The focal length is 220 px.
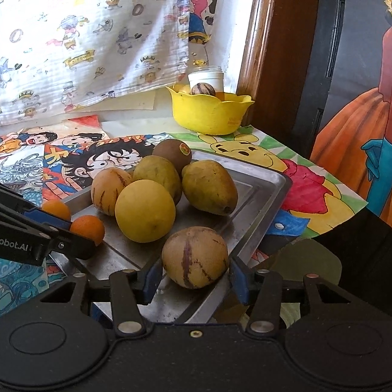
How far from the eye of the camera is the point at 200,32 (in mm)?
520

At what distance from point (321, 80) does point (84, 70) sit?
0.682 metres

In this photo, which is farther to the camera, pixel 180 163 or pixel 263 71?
pixel 263 71

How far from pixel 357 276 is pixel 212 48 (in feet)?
2.852

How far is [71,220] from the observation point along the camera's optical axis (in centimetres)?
22.3

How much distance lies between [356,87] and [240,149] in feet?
1.433

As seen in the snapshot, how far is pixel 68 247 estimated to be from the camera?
144mm

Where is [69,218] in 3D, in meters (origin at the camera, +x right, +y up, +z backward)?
(-0.127, -0.022, -0.202)

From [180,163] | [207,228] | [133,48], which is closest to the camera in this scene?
[207,228]

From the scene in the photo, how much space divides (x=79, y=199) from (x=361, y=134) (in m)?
0.705

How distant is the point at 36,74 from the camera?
34.6 cm

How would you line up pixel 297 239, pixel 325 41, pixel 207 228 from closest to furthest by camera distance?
1. pixel 207 228
2. pixel 297 239
3. pixel 325 41

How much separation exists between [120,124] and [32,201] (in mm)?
347

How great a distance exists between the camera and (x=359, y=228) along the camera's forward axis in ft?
1.885

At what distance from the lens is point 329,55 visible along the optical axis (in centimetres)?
52.1

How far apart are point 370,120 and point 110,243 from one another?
69.8 centimetres

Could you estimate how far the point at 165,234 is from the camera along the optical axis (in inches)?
7.75

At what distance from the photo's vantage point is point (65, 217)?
0.195 m

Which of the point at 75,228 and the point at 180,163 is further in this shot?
the point at 180,163

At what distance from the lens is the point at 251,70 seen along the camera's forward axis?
0.544 meters

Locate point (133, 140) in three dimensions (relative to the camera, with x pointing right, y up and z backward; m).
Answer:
(-0.127, 0.115, -0.438)

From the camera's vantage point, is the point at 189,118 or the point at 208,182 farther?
the point at 189,118

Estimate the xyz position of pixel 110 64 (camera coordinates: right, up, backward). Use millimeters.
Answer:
(-205, 320, -451)
